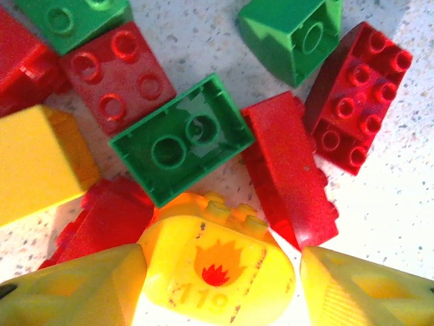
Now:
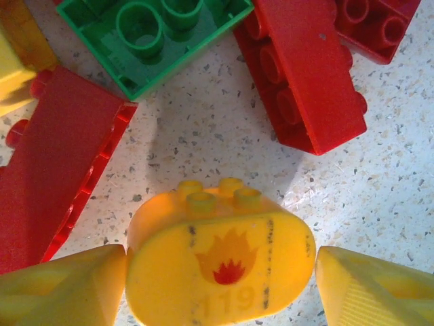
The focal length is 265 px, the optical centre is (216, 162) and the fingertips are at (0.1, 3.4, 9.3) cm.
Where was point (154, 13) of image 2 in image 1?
[181, 144]
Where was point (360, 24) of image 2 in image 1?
[333, 149]
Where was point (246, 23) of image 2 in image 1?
[249, 148]
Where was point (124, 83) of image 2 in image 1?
[154, 195]
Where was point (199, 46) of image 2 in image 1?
[213, 169]
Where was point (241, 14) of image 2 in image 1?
[246, 145]
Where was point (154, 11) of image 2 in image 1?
[181, 142]
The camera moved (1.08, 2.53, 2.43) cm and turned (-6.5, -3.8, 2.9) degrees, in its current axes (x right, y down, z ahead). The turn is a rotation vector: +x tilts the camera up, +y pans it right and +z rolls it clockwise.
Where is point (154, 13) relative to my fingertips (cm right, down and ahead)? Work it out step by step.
Same point in image 1: (181, 144)
Lens distortion: small
With the camera's turn undone = (181, 144) rotated by (6.5, 3.8, -2.9) degrees = (197, 115)
Disparity in y = 115 - 13 = 102 px
Pixels from centre = 115 - 162 = -47 px
Depth = (focal length * move down - pixels from centre * move ahead) / disparity = (265 * 2.53 - (-47) * 2.43) / 102 = (670.45 - (-114.21)) / 102 = 784.66 / 102 = 7.7 cm
Right of the camera = (x - centre x) * depth / focal length = (154 - 216) * 7.7 / 265 = -1.8 cm
Down from the camera = (y - centre y) * depth / focal length = (13 - 162) * 7.7 / 265 = -4.3 cm
Offset = (right, down, depth) - fingertips = (-1.8, -4.3, 7.7) - (0.1, 3.4, 9.3) = (-1.9, -7.7, -1.6) cm
Between the fingers? no
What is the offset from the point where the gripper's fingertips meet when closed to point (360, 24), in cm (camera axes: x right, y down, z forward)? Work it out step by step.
Same point in image 1: (333, 149)
Lens distortion: small
With the camera's turn undone = (333, 149) rotated by (6.5, 3.8, -2.9) degrees = (355, 111)
Disparity in y = 111 - 24 = 87 px
Pixels from centre = 111 - 162 = -51 px
Depth = (focal length * move down - pixels from centre * move ahead) / disparity = (265 * 2.53 - (-51) * 2.43) / 87 = (670.45 - (-123.93)) / 87 = 794.38 / 87 = 9.1 cm
Right of the camera = (x - centre x) * depth / focal length = (360 - 216) * 9.1 / 265 = 4.9 cm
Down from the camera = (y - centre y) * depth / focal length = (24 - 162) * 9.1 / 265 = -4.7 cm
Offset = (right, down, depth) - fingertips = (4.9, -4.7, 9.1) - (0.1, 3.4, 9.3) = (4.8, -8.1, -0.2) cm
Between the fingers? no
